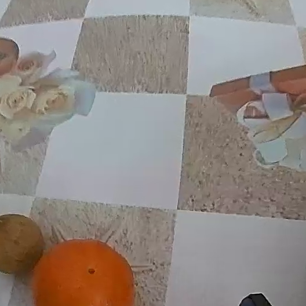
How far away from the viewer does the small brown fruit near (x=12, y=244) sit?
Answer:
The camera is 12.6 cm from the small brown fruit near (x=12, y=244).
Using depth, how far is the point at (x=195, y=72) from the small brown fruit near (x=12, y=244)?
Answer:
Looks like 12.5 cm.
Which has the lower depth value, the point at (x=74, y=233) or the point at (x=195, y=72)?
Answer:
The point at (x=74, y=233) is the nearer one.
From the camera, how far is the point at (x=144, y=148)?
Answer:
Roughly 16.6 cm from the viewpoint.
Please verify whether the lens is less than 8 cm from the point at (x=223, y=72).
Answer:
no
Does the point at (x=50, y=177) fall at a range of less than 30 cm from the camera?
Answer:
yes
